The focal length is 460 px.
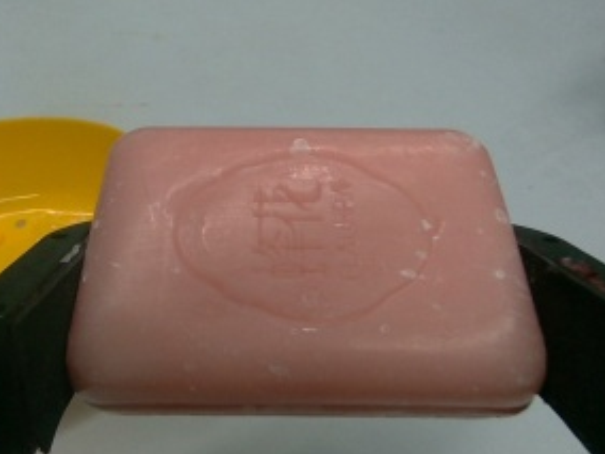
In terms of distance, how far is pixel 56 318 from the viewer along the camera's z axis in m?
0.06

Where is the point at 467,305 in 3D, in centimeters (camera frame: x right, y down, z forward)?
(2.3, 1.1, 7.0)

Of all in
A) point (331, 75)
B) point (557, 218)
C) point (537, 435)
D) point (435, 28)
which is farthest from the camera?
point (435, 28)

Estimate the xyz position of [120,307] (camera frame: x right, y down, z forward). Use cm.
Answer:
(-2.6, 1.2, 6.4)

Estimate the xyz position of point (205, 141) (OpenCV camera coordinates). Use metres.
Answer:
(-0.017, -0.015, 0.078)

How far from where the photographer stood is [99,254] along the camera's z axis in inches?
2.68

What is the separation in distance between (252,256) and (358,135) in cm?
3.0

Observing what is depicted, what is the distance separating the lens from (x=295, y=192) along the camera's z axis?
0.244ft

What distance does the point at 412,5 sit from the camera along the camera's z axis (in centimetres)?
35.7

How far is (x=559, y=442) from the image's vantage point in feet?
0.58

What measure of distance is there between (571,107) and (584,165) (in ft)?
0.17

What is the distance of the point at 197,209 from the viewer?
0.07 meters

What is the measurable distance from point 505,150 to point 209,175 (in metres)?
0.23

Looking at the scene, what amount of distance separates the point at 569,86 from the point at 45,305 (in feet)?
1.12

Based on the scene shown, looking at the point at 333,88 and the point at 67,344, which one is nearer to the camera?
the point at 67,344

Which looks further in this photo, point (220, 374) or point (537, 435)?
point (537, 435)

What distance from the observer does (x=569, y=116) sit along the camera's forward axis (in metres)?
0.29

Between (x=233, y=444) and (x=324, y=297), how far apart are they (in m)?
0.12

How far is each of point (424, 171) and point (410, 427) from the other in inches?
4.86

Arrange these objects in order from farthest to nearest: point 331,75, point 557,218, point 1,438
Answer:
point 331,75 → point 557,218 → point 1,438

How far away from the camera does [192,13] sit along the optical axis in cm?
31.5

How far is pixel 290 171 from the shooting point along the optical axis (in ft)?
0.25

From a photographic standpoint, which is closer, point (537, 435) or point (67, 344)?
point (67, 344)
